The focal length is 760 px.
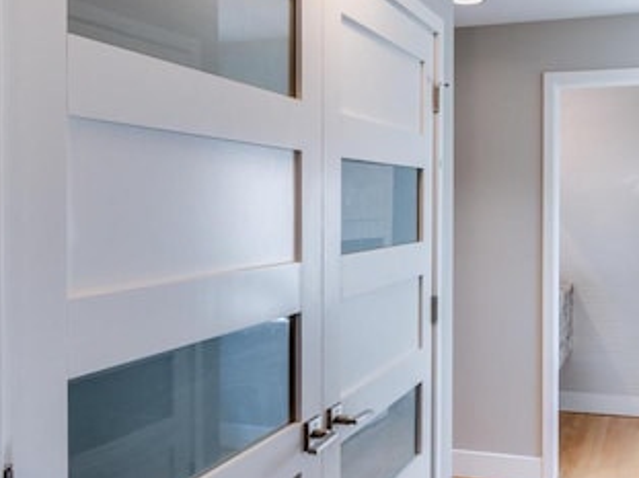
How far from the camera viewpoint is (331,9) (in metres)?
1.78

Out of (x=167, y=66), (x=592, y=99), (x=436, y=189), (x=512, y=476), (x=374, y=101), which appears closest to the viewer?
(x=167, y=66)

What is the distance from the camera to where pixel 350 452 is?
2005 millimetres

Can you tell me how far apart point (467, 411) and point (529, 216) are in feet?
3.50

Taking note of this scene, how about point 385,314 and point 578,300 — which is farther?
point 578,300

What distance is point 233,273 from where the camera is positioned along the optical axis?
1.42 m

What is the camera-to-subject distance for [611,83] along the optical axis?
140 inches

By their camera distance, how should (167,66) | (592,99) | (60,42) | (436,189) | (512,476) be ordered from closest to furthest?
(60,42) < (167,66) < (436,189) < (512,476) < (592,99)

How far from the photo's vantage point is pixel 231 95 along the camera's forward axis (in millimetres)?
1401

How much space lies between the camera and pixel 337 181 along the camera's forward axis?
5.95ft

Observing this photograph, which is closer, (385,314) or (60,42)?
(60,42)

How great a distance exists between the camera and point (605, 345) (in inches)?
193

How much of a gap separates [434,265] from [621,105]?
2.83m

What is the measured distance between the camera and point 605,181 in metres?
4.87

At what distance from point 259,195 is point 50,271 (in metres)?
0.55

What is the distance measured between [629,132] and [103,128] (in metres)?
4.36

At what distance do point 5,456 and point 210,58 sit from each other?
0.73 m

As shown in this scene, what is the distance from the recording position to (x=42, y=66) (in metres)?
1.01

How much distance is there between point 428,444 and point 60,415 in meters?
1.75

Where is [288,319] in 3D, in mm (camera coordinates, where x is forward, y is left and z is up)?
(1642, 61, -170)

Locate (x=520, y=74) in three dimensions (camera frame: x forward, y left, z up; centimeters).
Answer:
(372, -102, 83)

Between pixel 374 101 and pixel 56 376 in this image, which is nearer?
pixel 56 376

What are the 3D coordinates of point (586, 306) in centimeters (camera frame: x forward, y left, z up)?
(494, -180, -46)
